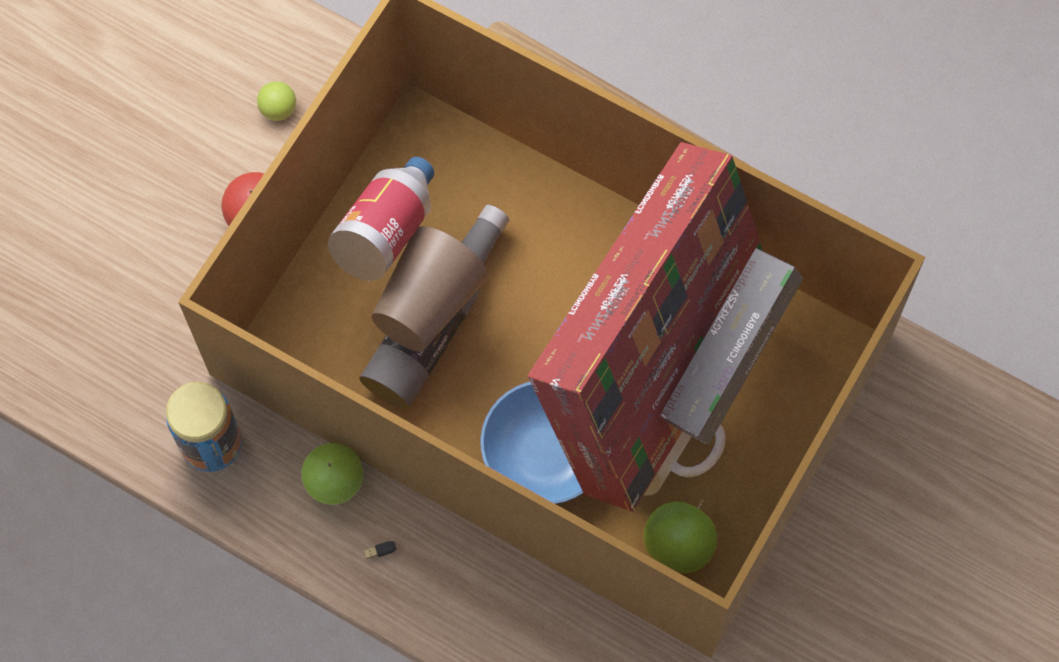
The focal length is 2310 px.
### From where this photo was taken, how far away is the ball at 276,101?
I'd estimate 2.49 m.

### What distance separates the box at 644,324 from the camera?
2.16 m from the camera.

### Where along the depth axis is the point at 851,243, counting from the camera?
Around 2.28 m.

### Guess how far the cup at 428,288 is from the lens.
Maybe 2.30 m.

